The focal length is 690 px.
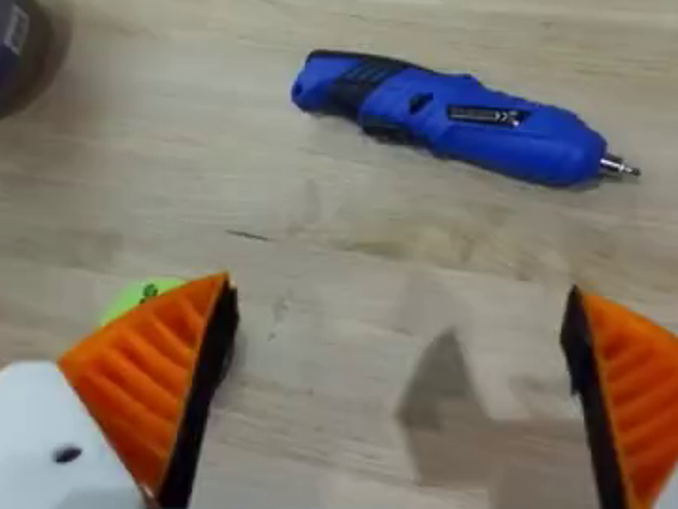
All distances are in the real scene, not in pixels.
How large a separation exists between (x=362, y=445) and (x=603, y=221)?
0.20 meters

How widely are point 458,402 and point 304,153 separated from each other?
198 mm

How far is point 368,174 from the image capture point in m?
0.47

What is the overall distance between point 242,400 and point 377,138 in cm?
19.6

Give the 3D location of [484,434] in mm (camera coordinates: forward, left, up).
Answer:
(411, -88, -109)

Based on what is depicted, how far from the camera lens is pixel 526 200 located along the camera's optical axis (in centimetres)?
43.5

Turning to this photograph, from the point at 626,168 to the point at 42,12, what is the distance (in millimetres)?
448

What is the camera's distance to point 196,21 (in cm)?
52.9

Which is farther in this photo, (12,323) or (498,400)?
(12,323)

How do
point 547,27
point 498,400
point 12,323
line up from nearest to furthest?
point 498,400 → point 547,27 → point 12,323

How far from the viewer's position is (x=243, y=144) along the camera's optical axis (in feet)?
1.62

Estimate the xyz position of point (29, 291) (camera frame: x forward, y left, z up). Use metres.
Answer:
(0.512, 0.220, -0.026)

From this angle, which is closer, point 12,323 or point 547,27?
point 547,27

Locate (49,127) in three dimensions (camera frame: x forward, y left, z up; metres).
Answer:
(0.540, 0.217, 0.096)

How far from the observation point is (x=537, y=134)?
39.9 cm

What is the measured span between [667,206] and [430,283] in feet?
0.51

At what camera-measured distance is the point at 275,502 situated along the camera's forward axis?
435 mm

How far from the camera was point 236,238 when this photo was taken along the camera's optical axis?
0.48 metres

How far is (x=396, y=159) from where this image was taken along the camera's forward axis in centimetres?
46.4

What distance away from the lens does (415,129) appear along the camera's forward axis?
0.43m

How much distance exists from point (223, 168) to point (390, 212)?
0.13 m

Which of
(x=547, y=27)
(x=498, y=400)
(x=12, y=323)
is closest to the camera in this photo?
(x=498, y=400)

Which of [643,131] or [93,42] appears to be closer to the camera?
[643,131]
